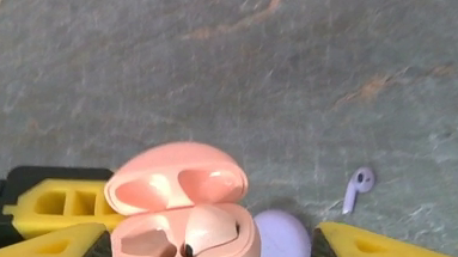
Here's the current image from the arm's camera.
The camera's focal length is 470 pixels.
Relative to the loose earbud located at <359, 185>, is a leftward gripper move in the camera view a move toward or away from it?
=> Away from
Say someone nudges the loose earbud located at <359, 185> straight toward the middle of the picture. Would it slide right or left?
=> Left
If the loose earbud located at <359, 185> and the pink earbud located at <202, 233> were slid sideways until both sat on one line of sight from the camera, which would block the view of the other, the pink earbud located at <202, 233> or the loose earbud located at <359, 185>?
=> The pink earbud
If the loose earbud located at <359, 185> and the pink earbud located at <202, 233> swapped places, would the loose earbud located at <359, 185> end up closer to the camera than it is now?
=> Yes
